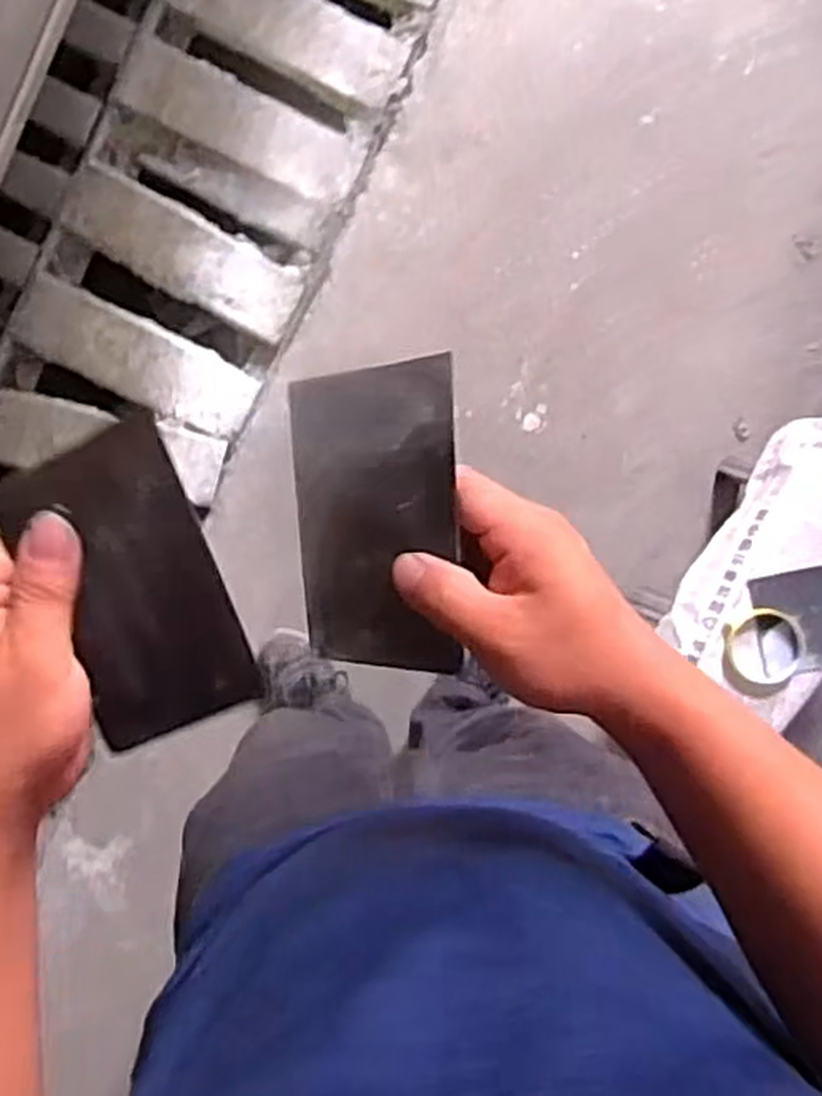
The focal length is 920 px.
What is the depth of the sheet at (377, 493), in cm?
38.8
